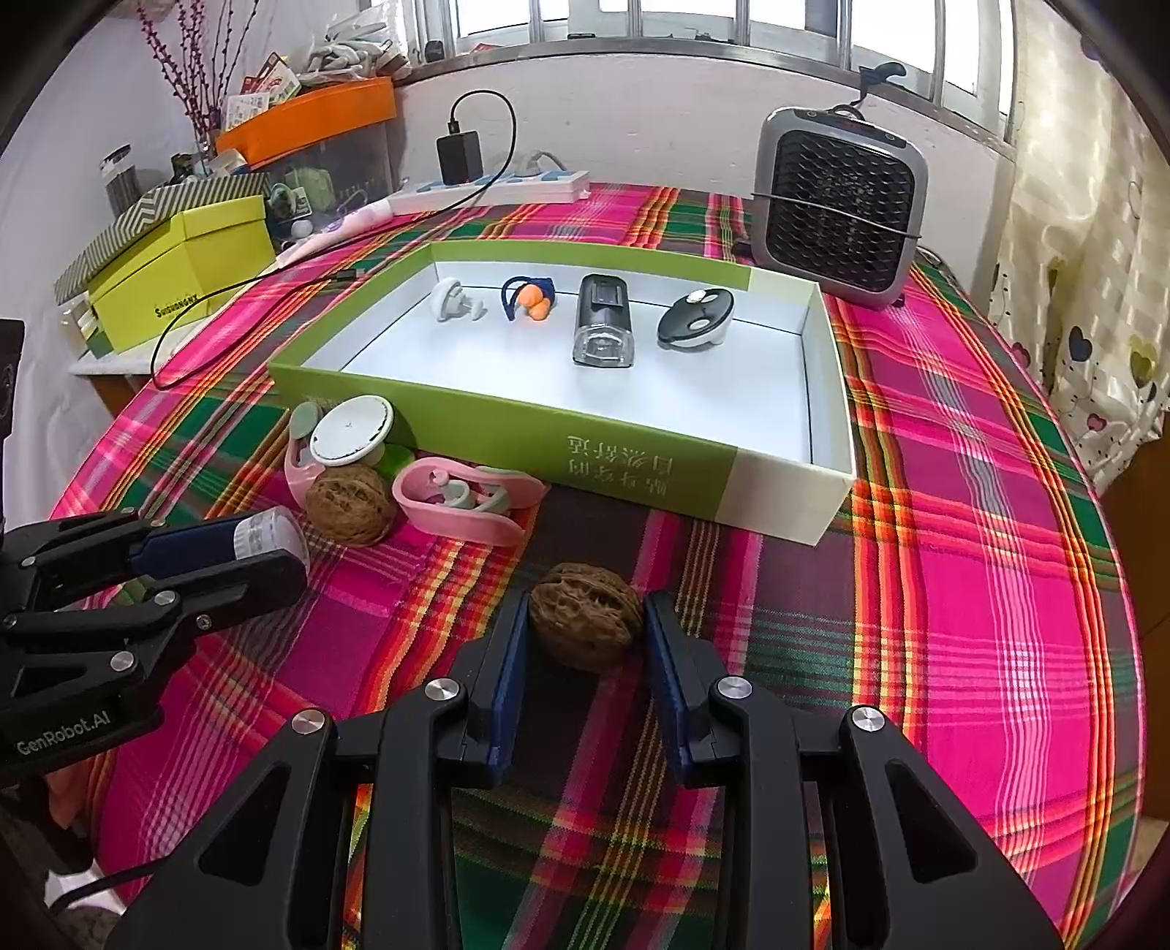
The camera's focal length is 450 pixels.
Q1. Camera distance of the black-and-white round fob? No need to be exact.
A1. Approx. 201 millimetres

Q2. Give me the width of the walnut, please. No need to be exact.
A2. Approx. 28 millimetres

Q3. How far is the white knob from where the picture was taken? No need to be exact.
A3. Approx. 232 millimetres

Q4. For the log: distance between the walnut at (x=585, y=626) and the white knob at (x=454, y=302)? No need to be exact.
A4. Approx. 202 millimetres

